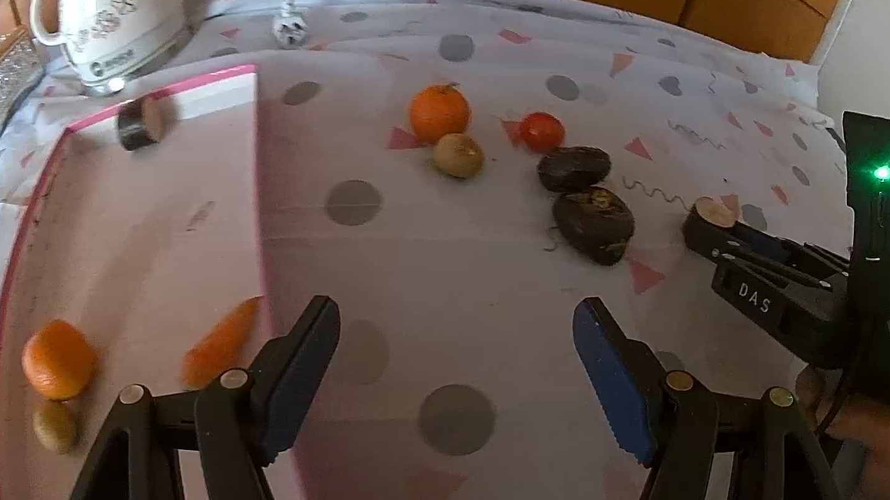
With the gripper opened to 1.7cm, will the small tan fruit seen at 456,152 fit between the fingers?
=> no
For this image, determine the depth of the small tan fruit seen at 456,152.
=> 21.3cm
